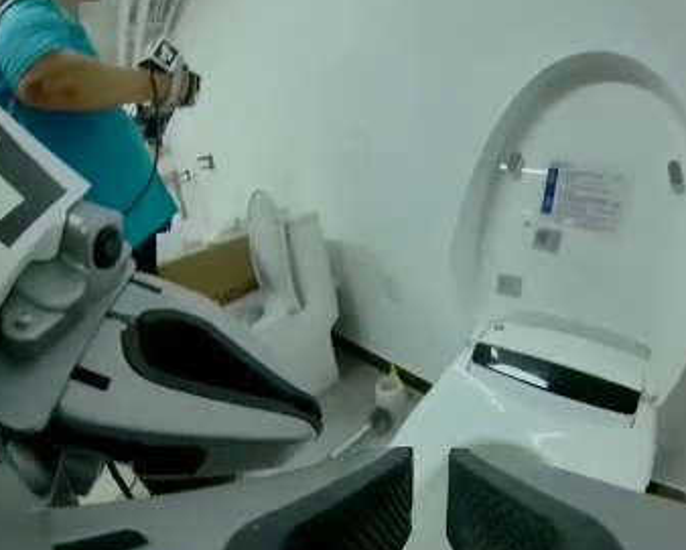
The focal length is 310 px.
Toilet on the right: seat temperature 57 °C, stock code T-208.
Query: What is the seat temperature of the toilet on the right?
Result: 57 °C
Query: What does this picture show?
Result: A white-walled room with two toilets, a person in a blue-green shirt holding a device, and grey gripper parts in the foreground.
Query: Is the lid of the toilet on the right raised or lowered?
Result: The lid of the toilet on the right is raised.
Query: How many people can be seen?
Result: One
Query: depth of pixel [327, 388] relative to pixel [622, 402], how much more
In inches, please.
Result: 39.4in
